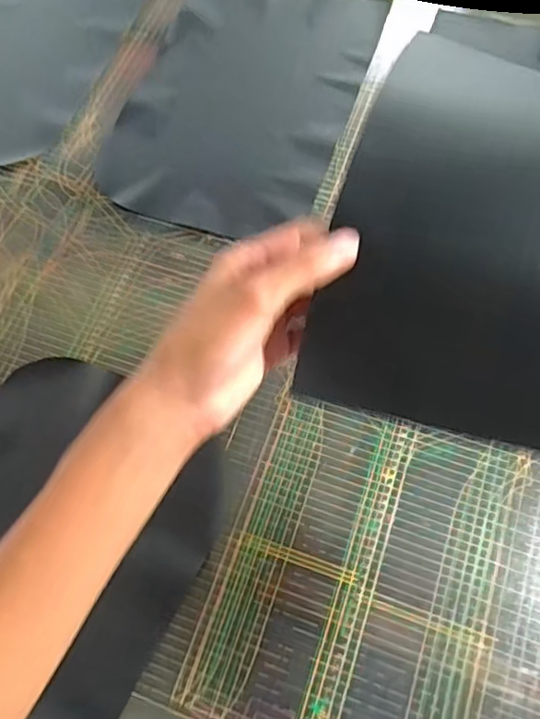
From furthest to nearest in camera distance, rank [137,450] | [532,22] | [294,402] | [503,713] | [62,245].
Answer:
[532,22]
[62,245]
[294,402]
[503,713]
[137,450]

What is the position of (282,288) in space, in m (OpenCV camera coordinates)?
(0.006, -0.035, 0.295)

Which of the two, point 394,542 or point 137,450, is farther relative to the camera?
point 394,542

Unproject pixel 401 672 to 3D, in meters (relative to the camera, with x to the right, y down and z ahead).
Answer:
(0.128, 0.306, 0.588)

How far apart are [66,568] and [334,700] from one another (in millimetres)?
394

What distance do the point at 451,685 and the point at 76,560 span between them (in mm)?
444

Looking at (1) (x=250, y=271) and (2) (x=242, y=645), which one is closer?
(1) (x=250, y=271)

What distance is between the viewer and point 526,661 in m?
0.584

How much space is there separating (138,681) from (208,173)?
0.653m

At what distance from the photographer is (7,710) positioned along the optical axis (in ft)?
0.985

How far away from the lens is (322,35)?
975mm

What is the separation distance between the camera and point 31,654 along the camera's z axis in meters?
0.303

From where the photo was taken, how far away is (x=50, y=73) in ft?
3.071

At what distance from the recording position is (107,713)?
57.9cm

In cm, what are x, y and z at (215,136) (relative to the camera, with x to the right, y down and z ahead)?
(-8.3, -34.0, 90.0)

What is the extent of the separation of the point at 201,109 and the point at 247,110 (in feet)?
0.237

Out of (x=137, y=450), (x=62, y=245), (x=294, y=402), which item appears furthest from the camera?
(x=62, y=245)

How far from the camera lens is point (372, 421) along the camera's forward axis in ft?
2.259

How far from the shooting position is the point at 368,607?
61.2 cm

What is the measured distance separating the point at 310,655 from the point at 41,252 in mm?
598

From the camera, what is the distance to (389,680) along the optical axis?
58.7 centimetres

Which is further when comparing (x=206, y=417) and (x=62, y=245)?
(x=62, y=245)

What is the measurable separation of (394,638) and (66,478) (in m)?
0.436
